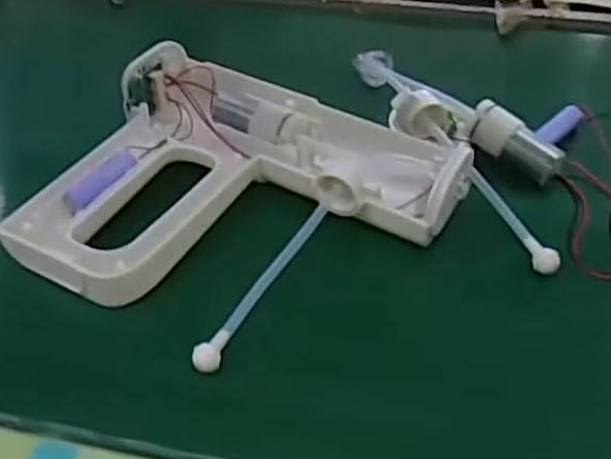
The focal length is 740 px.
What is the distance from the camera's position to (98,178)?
0.424 meters

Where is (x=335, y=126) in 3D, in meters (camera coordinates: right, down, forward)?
(0.018, -0.064, 0.458)

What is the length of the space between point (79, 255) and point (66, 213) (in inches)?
1.26

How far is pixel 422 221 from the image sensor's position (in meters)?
0.404

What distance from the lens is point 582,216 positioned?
44.3cm

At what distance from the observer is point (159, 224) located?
397 mm

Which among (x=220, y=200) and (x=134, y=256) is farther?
(x=220, y=200)

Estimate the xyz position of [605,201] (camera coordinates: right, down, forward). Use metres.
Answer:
(0.176, -0.017, 0.449)

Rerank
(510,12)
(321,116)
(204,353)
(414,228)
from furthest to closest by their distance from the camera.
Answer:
(510,12) > (321,116) > (414,228) > (204,353)

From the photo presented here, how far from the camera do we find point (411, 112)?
46.7 cm

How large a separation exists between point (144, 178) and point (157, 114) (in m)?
0.064

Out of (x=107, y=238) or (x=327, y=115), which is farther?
(x=327, y=115)

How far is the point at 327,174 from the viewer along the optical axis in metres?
0.412

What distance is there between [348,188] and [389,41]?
0.229 metres

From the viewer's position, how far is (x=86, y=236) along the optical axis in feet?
1.337

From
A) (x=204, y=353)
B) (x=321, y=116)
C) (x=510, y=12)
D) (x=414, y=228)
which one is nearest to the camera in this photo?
(x=204, y=353)

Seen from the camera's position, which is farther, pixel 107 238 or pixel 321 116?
pixel 321 116

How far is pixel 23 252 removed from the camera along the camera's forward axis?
395 mm

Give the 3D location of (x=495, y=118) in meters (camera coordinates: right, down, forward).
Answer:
(0.116, -0.068, 0.458)

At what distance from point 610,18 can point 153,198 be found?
376 millimetres

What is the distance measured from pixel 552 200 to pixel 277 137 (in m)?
0.168

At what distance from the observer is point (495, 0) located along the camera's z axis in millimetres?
578

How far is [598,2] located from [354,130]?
260mm
